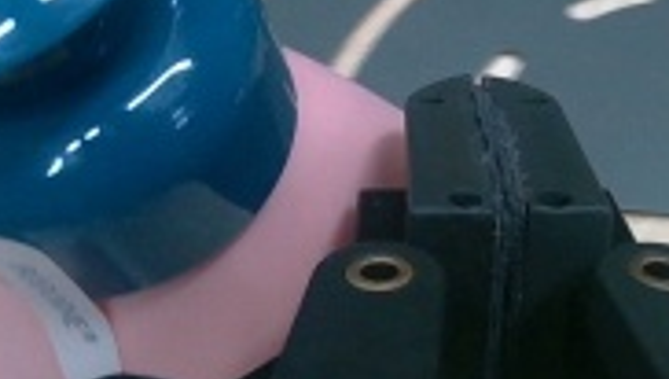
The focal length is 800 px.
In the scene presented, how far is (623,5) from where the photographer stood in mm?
220

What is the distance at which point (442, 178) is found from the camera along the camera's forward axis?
0.09 meters

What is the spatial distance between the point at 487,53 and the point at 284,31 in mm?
60

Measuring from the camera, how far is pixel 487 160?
3.61 inches

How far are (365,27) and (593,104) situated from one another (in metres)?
0.07

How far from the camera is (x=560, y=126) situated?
0.318 ft

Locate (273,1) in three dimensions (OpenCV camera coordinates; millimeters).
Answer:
(-18, -57, 243)

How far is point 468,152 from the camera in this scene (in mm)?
92

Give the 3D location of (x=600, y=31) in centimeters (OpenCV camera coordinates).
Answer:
(7.5, -4.4, 21.7)

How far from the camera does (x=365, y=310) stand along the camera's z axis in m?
0.07

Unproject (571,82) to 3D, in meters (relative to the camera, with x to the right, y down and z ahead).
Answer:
(0.065, -0.029, 0.211)

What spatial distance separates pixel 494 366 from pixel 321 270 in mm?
23

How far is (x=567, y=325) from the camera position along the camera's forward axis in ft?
0.27

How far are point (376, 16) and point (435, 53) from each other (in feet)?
0.07

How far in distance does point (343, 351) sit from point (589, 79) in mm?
166

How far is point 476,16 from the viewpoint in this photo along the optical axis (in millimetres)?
227

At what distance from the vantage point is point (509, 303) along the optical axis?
84 millimetres
